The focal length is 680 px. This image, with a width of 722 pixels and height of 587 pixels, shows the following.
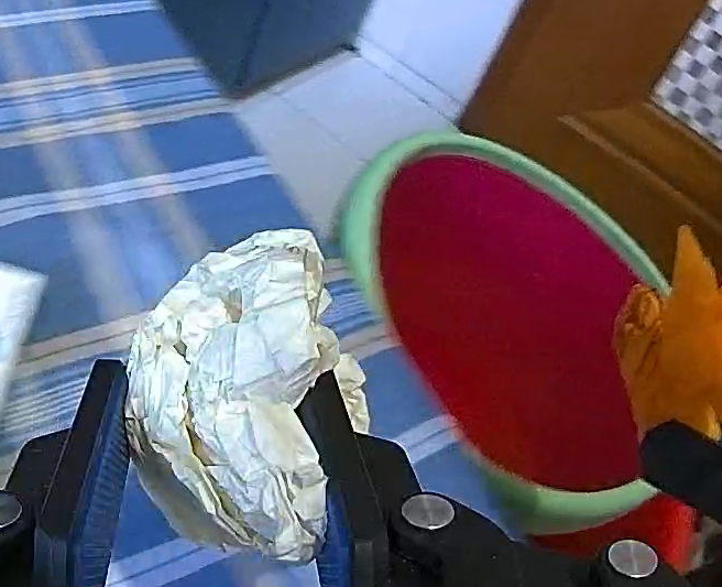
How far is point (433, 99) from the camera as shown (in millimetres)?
1430

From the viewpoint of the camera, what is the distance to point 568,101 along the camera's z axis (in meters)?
1.154

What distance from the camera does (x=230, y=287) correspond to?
0.121m

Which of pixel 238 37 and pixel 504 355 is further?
pixel 238 37

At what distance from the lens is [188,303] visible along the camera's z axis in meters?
0.117

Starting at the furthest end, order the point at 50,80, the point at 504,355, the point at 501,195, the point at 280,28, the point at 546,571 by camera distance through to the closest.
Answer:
the point at 280,28 > the point at 504,355 > the point at 501,195 > the point at 50,80 > the point at 546,571

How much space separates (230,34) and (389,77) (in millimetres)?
513

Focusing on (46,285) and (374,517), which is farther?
(46,285)

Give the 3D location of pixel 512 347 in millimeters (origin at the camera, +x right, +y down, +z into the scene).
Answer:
(122, 45, 537)

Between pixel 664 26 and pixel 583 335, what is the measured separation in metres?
0.775

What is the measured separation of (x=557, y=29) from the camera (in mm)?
1079

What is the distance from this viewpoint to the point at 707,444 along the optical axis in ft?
0.515

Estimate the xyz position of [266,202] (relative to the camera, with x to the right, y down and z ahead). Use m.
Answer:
(-0.043, -0.042, 0.310)

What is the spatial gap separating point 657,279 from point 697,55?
79.4 cm

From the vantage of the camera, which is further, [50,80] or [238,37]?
[238,37]

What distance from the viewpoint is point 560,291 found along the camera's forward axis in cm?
48.9

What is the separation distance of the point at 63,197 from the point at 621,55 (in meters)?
1.049

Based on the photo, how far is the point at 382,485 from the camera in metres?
0.092

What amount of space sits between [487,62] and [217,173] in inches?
44.94

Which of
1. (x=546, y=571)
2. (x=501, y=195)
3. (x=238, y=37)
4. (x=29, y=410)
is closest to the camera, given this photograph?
(x=546, y=571)

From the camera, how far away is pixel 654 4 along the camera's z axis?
3.223 ft

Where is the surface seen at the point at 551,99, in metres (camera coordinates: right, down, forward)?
(0.356, -0.335, 1.165)

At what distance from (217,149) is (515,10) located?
1060 mm
